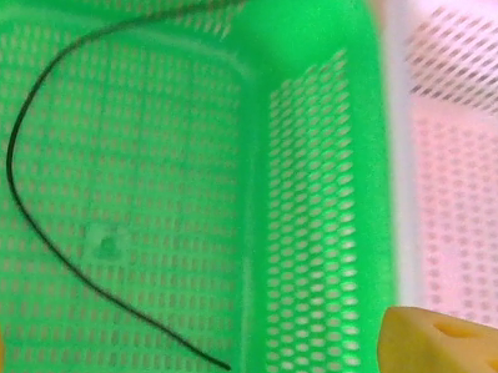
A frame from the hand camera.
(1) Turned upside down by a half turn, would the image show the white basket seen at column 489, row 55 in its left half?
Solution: Yes.
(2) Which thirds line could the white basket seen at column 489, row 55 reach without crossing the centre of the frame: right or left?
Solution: Right.
